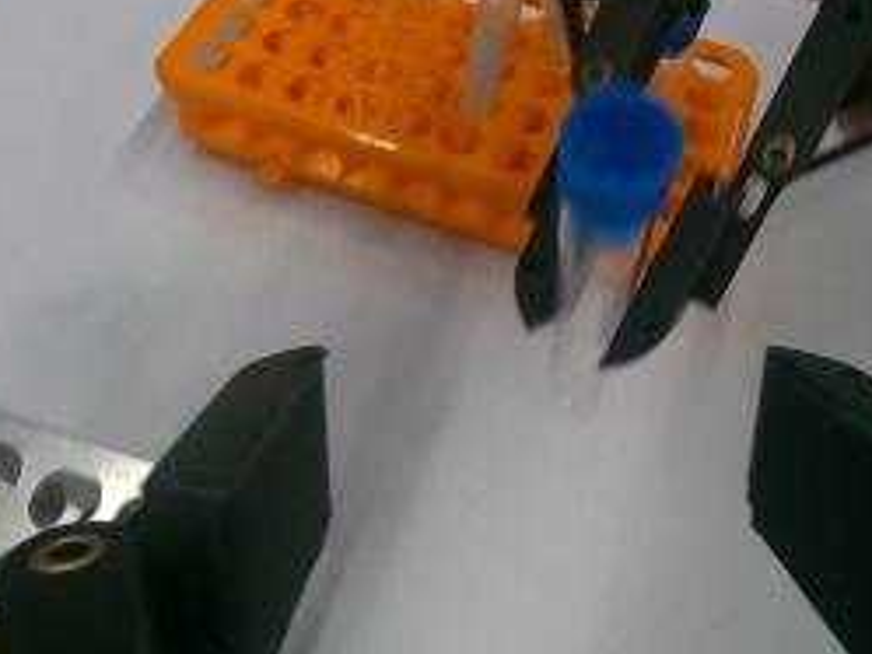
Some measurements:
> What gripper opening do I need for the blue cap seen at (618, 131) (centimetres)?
About 1.6 centimetres.
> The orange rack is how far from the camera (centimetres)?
About 31.8 centimetres.
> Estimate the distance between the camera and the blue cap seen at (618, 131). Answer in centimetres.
About 10.3 centimetres.
